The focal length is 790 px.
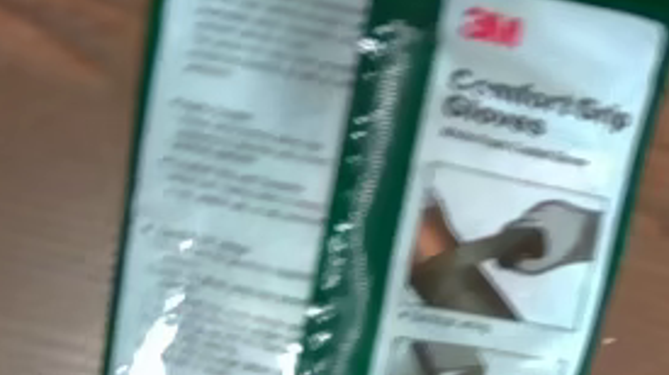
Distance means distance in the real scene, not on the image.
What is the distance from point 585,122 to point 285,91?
0.260ft

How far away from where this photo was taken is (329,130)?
207 mm

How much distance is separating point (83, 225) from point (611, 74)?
14.9 centimetres

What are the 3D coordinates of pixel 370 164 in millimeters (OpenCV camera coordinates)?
(10, -6, 207)

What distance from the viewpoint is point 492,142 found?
20.8cm

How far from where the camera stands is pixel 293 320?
0.692ft

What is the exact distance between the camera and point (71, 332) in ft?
0.750

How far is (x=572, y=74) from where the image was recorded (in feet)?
0.682

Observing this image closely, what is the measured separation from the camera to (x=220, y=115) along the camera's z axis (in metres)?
0.209

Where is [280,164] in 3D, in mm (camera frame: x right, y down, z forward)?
(-13, -6, 208)

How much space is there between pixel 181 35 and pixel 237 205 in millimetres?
45

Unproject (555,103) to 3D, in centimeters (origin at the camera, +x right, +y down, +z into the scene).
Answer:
(5.8, -2.2, 20.7)

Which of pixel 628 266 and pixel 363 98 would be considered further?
pixel 628 266

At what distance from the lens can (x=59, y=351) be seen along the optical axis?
22.9cm

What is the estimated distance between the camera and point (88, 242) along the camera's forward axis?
0.740 ft

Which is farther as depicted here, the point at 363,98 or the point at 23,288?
the point at 23,288

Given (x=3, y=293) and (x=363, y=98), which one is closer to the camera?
(x=363, y=98)

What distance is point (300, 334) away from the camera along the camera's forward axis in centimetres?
21.1

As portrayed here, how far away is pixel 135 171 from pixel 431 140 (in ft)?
0.258

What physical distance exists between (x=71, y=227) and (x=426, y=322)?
101mm
